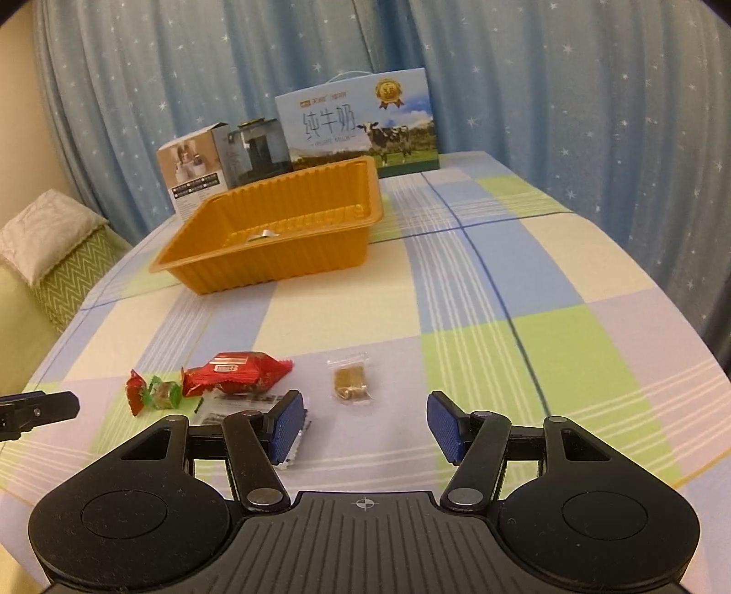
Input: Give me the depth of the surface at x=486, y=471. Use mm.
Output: Approx. 65 millimetres.
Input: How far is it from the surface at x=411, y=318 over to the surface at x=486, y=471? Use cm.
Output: Approx. 22.4 centimetres.
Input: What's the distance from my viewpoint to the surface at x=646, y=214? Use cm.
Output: Approx. 70.6 centimetres.
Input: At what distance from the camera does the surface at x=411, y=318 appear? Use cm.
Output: Approx. 28.6 centimetres.
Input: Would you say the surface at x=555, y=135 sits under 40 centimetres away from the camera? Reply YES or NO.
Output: NO.
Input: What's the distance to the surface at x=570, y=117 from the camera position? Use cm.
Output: Approx. 59.5 centimetres.
